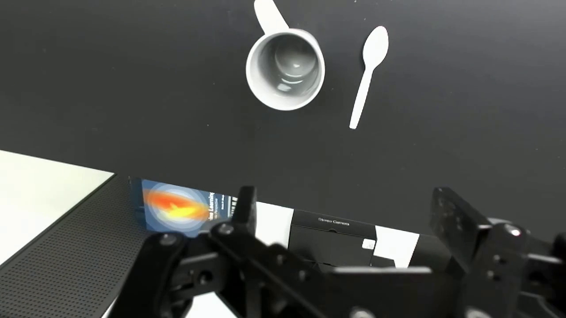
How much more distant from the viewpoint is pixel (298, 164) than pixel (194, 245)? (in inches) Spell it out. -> seventeen inches
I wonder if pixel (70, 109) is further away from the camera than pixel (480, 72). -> yes
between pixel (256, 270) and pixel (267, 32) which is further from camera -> pixel (267, 32)
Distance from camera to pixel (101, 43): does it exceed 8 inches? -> yes
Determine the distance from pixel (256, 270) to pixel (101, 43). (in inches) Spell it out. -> twenty-one inches
